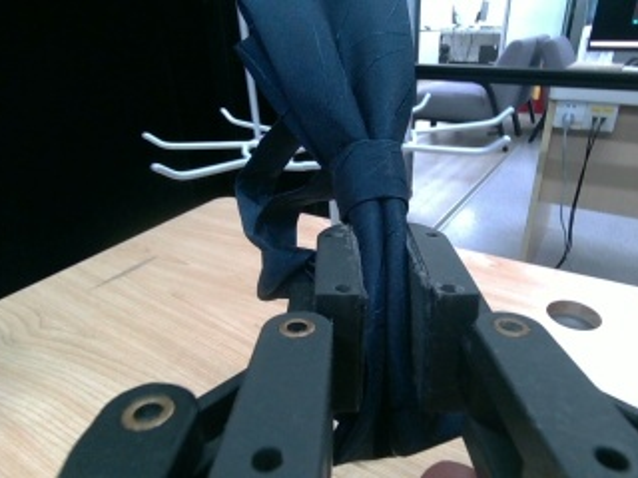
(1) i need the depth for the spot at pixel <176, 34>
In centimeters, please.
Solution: I'd estimate 116.7 cm.
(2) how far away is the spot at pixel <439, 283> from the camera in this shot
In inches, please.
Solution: The camera is 3.0 in from the spot at pixel <439, 283>.
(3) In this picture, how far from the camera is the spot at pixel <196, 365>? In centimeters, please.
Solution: It's about 38.3 cm away.
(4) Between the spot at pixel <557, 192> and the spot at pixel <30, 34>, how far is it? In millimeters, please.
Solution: Roughly 1477 mm.
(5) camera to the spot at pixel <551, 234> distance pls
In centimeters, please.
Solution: It's roughly 161.3 cm from the lens.
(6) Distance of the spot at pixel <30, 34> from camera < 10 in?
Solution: Nope.
